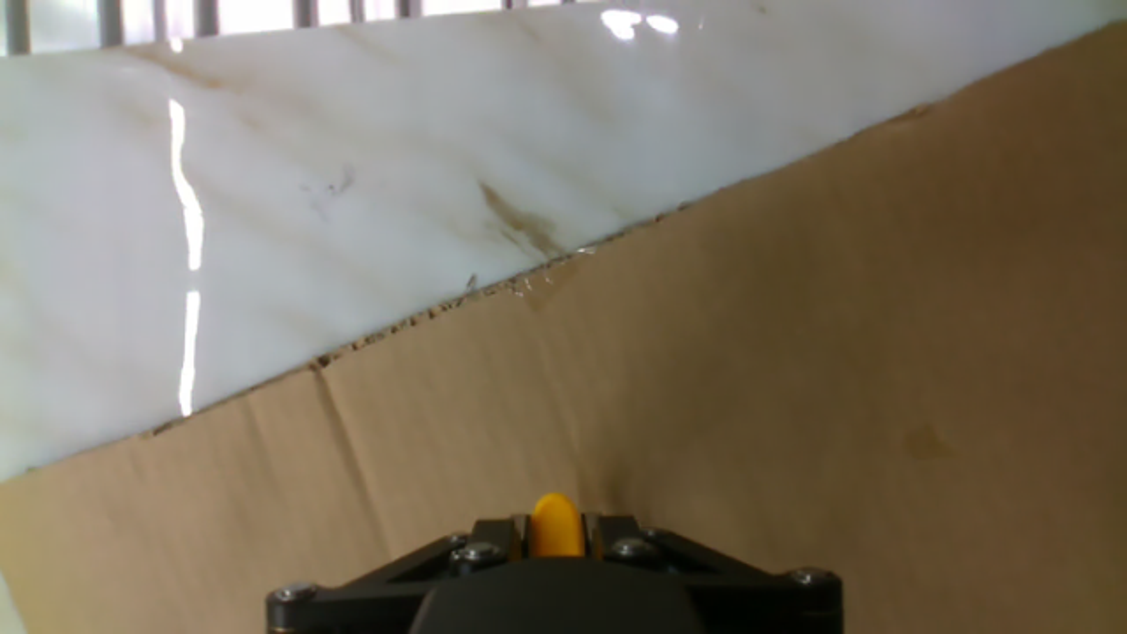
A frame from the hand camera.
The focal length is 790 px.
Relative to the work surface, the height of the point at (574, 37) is 0 millimetres.
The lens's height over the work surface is 285 millimetres.
